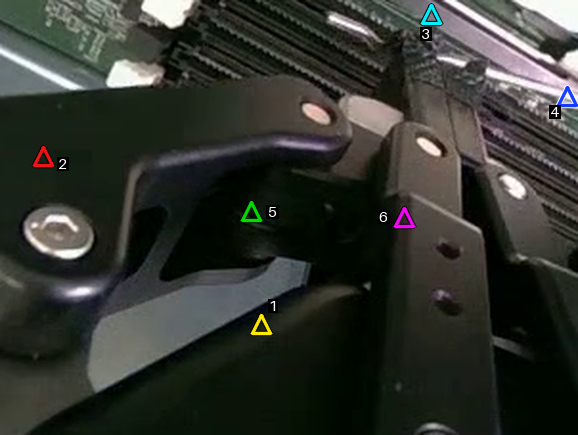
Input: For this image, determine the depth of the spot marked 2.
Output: 3.2 in
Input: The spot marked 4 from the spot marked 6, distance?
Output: 3.7 in
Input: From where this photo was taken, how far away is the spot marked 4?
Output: 6.7 in
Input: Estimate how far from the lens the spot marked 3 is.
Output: 6.3 in
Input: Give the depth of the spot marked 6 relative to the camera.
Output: 3.7 in
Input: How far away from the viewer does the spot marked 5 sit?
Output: 4.3 in
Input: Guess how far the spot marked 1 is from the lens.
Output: 3.2 in
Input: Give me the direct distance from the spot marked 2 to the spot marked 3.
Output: 4.1 in
